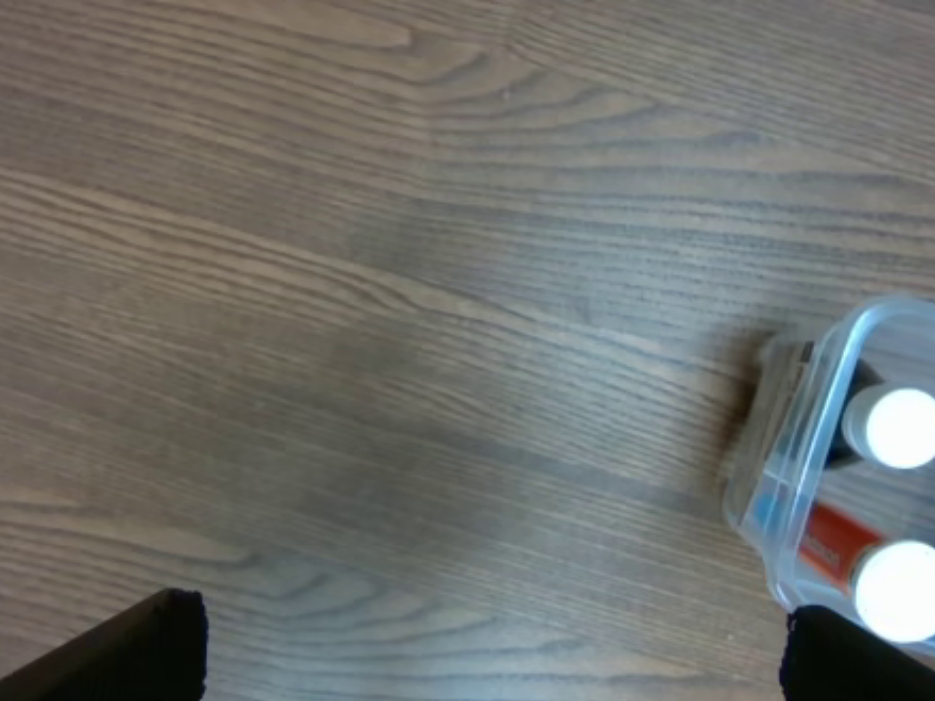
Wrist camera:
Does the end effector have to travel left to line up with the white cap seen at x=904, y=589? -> Nope.
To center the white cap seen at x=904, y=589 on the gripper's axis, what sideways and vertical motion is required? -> Right by 139 millimetres, down by 91 millimetres.
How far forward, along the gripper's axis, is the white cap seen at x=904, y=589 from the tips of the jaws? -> 107 millimetres.
